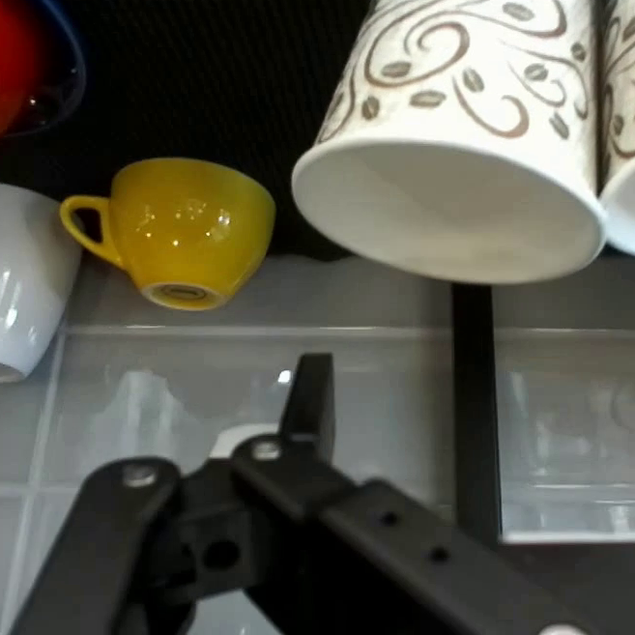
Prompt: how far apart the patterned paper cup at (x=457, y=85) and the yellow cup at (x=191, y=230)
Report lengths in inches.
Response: They're about 10in apart.

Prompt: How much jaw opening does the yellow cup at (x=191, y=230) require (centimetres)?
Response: 9cm

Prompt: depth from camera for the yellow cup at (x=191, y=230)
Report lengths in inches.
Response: Roughly 15in from the viewpoint.

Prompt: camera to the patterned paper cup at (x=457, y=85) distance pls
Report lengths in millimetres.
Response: The depth is 166mm.

